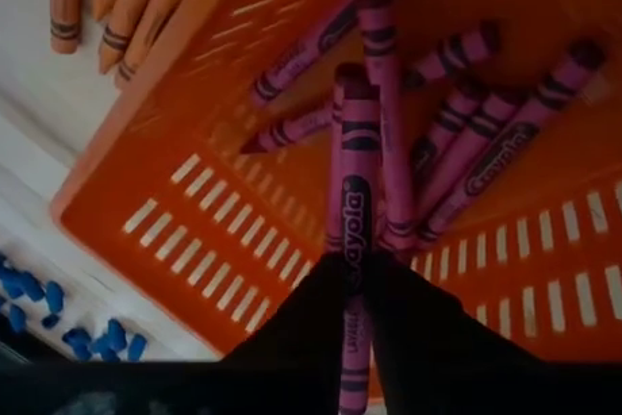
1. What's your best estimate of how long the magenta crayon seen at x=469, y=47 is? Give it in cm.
2.6 cm
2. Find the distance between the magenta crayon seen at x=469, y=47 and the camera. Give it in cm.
10.8 cm
